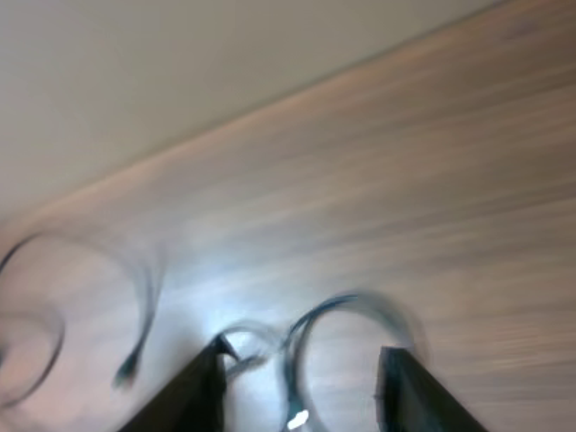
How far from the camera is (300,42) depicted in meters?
0.55

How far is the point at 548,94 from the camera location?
44.8 cm

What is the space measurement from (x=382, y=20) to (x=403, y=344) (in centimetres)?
36.2

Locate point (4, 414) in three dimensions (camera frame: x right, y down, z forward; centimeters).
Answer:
(-44.2, 31.1, 73.9)

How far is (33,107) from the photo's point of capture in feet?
2.07

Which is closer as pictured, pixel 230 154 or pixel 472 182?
pixel 472 182

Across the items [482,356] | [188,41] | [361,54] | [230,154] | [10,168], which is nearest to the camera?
[482,356]

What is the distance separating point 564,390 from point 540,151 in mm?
221

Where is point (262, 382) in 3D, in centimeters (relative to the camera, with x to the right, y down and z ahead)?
(-2.8, 18.7, 52.2)

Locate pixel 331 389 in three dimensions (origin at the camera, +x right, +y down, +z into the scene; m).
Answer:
(0.046, 0.180, 0.478)

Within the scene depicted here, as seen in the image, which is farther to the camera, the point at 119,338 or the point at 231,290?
the point at 119,338

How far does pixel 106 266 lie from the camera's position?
721 mm

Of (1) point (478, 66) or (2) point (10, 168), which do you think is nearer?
(1) point (478, 66)

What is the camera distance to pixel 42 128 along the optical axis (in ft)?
2.22

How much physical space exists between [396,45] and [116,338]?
1.807ft

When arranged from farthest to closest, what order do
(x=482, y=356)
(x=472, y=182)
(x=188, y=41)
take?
(x=188, y=41), (x=472, y=182), (x=482, y=356)

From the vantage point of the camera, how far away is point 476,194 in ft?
1.50

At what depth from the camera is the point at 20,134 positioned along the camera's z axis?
0.69 meters

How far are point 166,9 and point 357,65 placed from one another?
0.791 feet

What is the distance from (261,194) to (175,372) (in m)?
0.25

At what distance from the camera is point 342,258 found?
0.52m

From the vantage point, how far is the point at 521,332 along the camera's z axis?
40.2 centimetres

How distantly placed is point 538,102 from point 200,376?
48.3 cm
